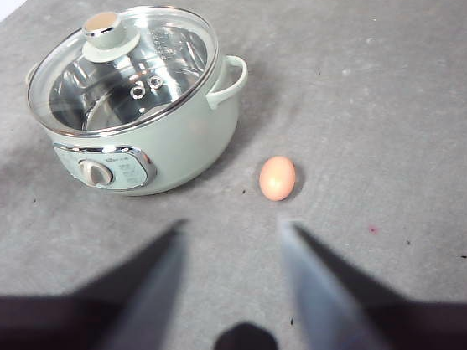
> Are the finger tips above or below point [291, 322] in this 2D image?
above
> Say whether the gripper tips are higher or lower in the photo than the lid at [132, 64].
lower
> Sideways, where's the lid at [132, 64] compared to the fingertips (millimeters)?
148 millimeters to the left
